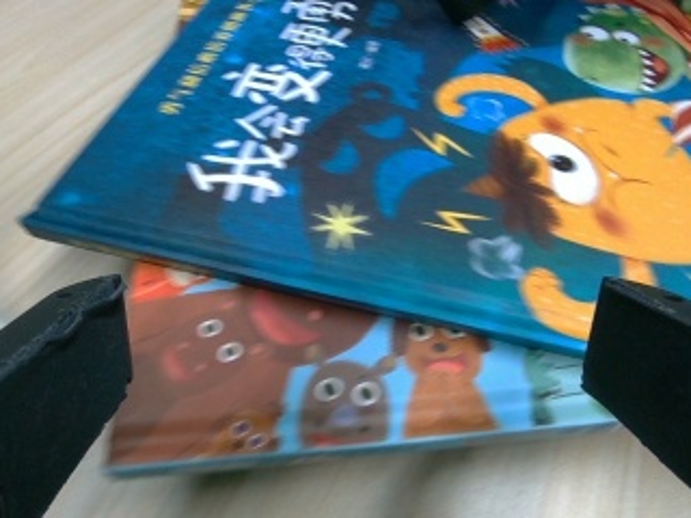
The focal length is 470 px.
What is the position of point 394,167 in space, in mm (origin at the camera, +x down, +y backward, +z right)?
(-32, -163, 17)

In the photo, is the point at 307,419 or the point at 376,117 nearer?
the point at 307,419

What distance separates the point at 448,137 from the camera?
174 mm

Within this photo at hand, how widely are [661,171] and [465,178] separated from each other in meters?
0.071

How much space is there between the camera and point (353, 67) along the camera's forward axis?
0.653ft

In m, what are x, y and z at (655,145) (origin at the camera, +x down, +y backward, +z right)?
(-0.042, -0.178, 0.113)

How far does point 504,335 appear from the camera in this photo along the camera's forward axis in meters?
0.129

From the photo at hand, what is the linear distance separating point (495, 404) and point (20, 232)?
19.6 cm

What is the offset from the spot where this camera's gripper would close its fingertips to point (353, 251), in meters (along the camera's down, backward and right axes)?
(-0.010, -0.025, 0.000)

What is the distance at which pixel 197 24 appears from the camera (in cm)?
21.9

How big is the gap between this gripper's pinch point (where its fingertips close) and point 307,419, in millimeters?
36

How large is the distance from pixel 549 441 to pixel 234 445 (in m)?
0.104

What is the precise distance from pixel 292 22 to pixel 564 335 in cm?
18.5

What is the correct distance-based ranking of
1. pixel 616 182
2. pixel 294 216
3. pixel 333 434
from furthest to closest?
pixel 616 182, pixel 294 216, pixel 333 434

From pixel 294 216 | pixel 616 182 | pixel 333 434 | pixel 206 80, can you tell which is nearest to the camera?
pixel 333 434

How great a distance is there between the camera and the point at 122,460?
0.110 metres

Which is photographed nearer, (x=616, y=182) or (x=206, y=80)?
(x=616, y=182)

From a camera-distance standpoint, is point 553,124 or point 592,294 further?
point 553,124

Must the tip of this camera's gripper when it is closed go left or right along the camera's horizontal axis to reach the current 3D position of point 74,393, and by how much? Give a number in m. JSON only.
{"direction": "left", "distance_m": 0.042}

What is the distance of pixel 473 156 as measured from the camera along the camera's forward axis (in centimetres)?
16.8

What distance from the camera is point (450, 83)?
0.194m

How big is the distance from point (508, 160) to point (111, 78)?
8.54 inches

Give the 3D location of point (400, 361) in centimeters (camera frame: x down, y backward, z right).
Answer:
(2.8, -12.9, 1.5)

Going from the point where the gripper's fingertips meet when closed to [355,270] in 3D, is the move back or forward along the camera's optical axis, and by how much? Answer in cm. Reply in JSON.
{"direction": "forward", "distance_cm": 2.2}

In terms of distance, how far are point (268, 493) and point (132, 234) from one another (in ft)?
0.297

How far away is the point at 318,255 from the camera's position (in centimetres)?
13.4

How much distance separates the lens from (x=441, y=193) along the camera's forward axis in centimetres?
15.5
